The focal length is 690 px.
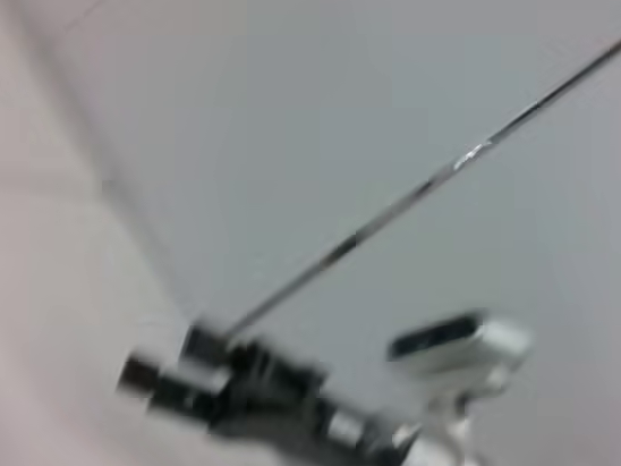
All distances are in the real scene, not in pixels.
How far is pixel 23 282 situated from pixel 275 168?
317mm

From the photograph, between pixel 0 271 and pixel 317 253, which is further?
pixel 317 253

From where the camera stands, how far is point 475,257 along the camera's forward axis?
0.698 meters

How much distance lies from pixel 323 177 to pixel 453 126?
0.142 m

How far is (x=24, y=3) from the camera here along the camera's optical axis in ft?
2.555

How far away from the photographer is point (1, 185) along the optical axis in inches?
20.97

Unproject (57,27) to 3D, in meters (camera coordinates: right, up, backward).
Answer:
(-0.284, 0.231, -0.785)

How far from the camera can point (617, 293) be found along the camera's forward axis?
67.8 centimetres

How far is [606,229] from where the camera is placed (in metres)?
0.677

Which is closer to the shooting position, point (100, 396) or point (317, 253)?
point (100, 396)

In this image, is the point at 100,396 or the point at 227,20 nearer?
the point at 100,396

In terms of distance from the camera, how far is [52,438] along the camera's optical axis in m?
0.421

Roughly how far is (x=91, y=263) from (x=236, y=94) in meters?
0.258

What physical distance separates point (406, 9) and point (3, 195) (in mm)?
421

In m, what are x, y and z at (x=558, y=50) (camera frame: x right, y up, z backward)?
(0.240, 0.177, -0.677)

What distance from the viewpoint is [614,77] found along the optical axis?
0.669 metres

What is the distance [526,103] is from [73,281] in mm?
454

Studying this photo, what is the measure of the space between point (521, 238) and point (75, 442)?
0.455 m

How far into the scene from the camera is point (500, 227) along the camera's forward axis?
0.692 metres

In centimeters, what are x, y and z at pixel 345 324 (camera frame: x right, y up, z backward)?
(3.6, -9.7, -72.6)

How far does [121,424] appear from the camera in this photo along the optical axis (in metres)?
0.491
